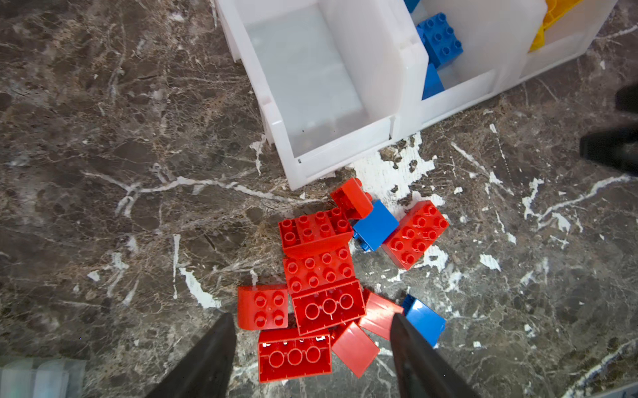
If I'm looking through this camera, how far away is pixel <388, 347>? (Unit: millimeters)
226
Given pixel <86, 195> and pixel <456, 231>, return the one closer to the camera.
pixel <86, 195>
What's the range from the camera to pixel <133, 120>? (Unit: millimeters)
216
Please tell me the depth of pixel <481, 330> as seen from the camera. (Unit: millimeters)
240
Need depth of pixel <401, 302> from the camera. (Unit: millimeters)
231
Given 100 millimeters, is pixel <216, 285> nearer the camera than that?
no
